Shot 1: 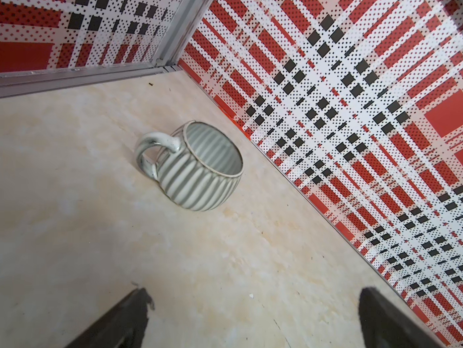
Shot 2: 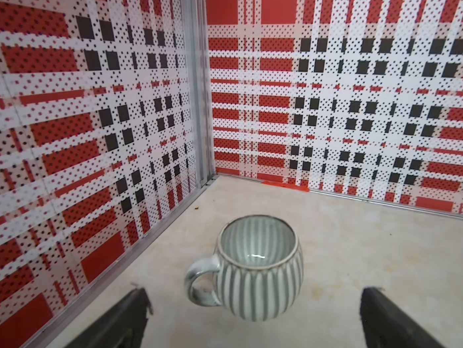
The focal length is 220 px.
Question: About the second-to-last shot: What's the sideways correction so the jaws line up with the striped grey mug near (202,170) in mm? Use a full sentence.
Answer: Taken left-right from the claw, the striped grey mug near (202,170) is located 51 millimetres to the left.

